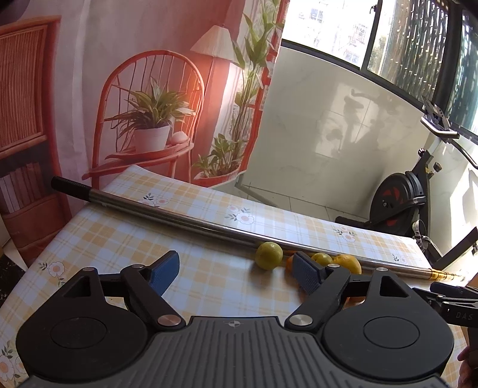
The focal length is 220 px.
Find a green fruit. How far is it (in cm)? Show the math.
Location: (269, 256)
Endpoints: (264, 270), (273, 242)
Size in pixels = √((273 - 264)² + (270 - 242)²) = 29 px
Real size ≈ 4.8 cm
Distance = focal length × real size / size in pixels = 220 × 4.8 / 29 = 36.4 cm
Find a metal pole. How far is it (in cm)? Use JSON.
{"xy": [179, 216], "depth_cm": 39.2}
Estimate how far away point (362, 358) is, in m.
0.039
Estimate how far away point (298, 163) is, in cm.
144.3
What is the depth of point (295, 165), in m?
1.455
